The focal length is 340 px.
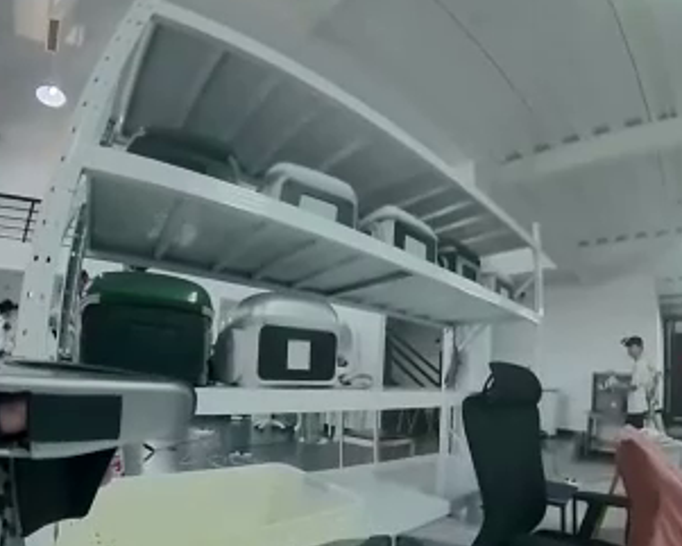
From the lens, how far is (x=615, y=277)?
13.309ft

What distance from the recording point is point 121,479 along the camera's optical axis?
400 millimetres

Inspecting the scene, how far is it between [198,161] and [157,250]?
36.4 cm

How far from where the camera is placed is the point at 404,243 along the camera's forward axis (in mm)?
1202

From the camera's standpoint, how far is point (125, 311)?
66.7 cm

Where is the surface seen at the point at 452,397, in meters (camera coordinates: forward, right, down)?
(1.044, 0.367, 0.407)

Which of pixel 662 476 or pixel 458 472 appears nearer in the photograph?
pixel 662 476

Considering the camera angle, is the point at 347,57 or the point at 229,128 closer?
the point at 229,128

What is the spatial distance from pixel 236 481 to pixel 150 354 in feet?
1.108

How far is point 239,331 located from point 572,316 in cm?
511.3

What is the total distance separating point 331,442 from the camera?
12.090ft

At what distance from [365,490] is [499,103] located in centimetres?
241.6

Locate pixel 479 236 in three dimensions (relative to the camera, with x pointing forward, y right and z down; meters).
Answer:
(1.762, 0.721, -0.216)

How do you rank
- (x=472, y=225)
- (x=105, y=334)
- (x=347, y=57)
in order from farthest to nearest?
1. (x=347, y=57)
2. (x=472, y=225)
3. (x=105, y=334)

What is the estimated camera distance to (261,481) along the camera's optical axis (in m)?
0.514

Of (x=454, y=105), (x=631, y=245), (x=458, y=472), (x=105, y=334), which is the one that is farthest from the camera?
(x=631, y=245)

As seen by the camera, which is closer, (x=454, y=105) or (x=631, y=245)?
(x=454, y=105)

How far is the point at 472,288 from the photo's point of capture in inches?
48.91

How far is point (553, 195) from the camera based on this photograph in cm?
295.6

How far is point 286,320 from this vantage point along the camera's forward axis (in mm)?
912

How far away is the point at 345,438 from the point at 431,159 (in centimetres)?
163.3

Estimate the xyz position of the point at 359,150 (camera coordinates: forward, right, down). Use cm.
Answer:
(122.7, 5.6, -43.0)

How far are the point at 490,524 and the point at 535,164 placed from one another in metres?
2.568
